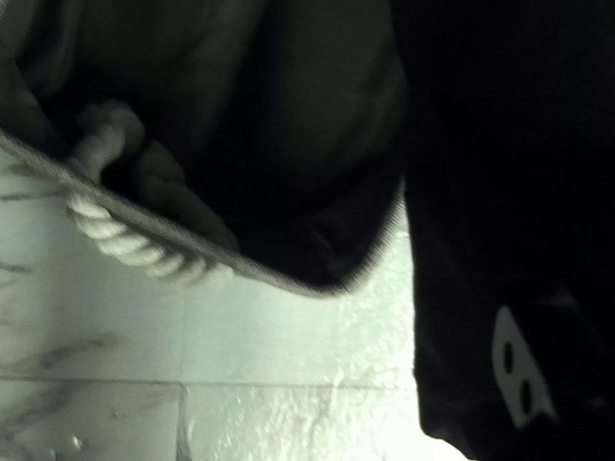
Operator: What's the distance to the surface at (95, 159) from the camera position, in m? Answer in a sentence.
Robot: The surface at (95, 159) sits about 0.364 m away.
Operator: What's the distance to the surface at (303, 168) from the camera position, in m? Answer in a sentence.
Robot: The surface at (303, 168) sits about 0.448 m away.
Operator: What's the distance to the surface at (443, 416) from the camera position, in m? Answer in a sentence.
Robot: The surface at (443, 416) sits about 0.167 m away.
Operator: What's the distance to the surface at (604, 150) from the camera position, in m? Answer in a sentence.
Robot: The surface at (604, 150) sits about 0.144 m away.
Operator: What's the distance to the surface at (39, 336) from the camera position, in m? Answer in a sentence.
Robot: The surface at (39, 336) sits about 0.445 m away.
